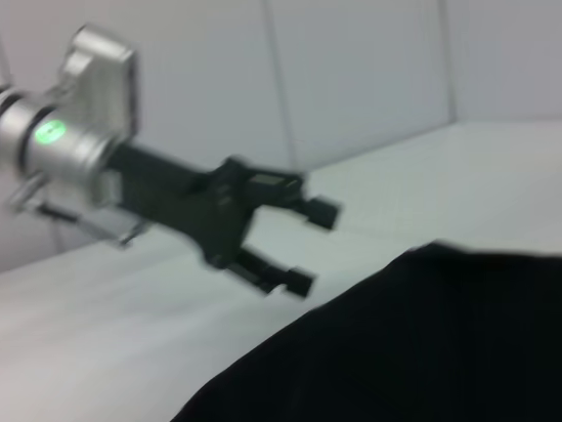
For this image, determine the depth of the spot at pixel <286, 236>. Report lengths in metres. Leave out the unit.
0.704

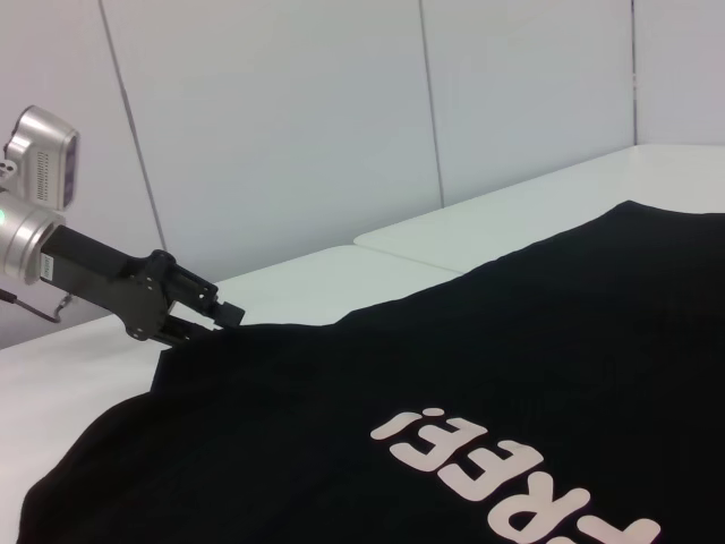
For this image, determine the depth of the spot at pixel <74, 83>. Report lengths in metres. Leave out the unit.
0.749

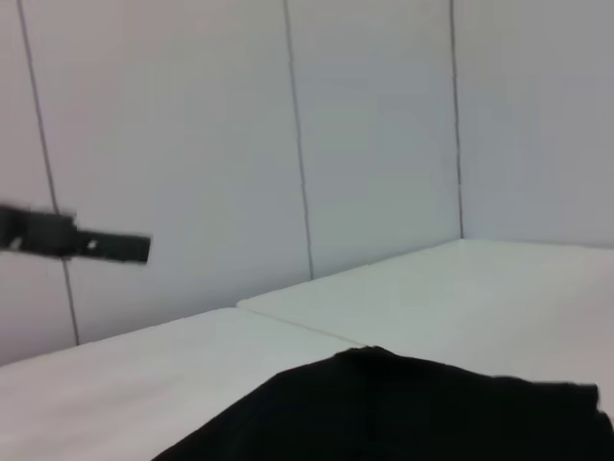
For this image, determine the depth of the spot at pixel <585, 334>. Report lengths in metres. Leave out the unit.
0.634

